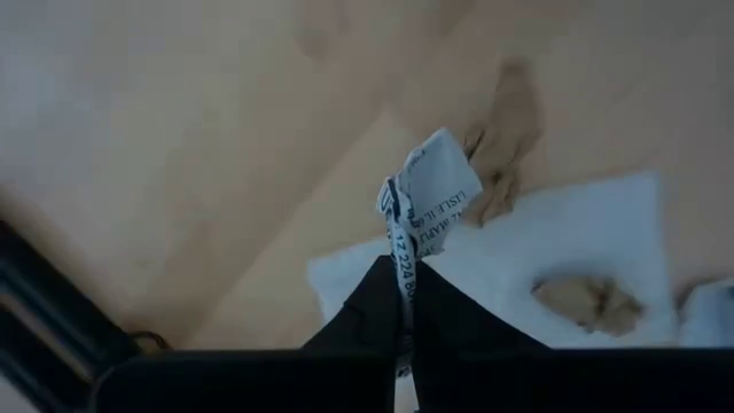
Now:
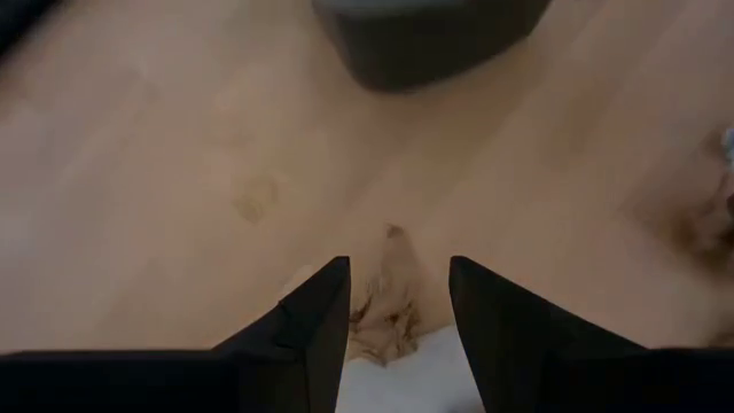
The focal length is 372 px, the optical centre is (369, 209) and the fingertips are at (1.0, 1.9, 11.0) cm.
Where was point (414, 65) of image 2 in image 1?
out of view
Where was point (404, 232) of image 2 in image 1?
[524, 72]
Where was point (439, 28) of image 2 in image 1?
out of view
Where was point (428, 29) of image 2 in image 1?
out of view
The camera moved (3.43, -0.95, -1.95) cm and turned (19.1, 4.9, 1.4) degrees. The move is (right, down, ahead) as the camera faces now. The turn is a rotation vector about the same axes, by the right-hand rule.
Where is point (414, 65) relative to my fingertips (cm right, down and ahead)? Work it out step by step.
Same point in image 1: out of view, so can't triangulate
Depth by eye ≈ 22.7 cm
Right of the camera = (x − centre x) × depth / focal length = (414 − 369) × 22.7 / 372 = 2.7 cm
Down from the camera = (y − centre y) × depth / focal length = (65 − 209) × 22.7 / 372 = -8.8 cm
From the fingertips = (right, down, depth) − fingertips = (2.7, -8.8, 22.7) − (1.0, 1.9, 11.0) = (1.7, -10.7, 11.7) cm
Would closing now pinch that exact spot? no
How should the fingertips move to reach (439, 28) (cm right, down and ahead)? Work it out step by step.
Same point in image 1: out of view, so can't triangulate
Depth by eye ≈ 18.6 cm
Right of the camera ≈ 3.6 cm
Down from the camera ≈ -9.2 cm
From the fingertips = (right, down, depth) − fingertips = (3.6, -9.2, 18.6) − (1.0, 1.9, 11.0) = (2.6, -11.1, 7.6) cm
Would closing now pinch that exact spot? no
